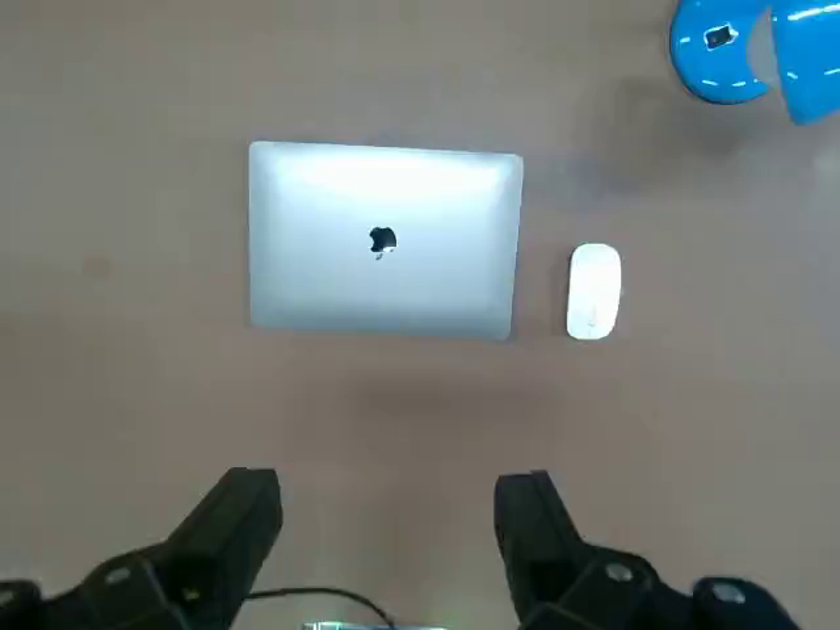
**Question:** Before the grasp: does the white mouse fit within a 0.03 m grip aperture? True or false?
**Answer:** False.

**Question:** In this picture, how far from the camera is the blue desk lamp, in m?
**Answer:** 0.536

**Question:** Tell me the distance from the viewpoint to the closed silver MacBook. In m, please.
**Answer:** 0.575

**Question:** How much length does the white mouse have, in m?
**Answer:** 0.113

